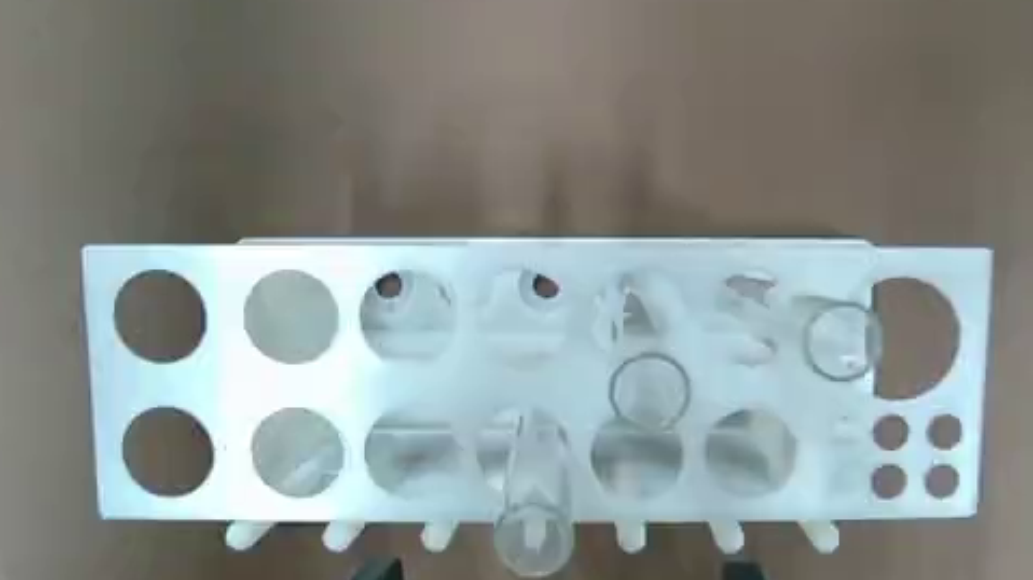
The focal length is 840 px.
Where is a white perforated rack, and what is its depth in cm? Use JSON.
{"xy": [436, 382], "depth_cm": 20.4}
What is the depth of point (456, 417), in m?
0.206
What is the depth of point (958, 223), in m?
0.298
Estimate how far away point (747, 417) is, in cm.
21.7
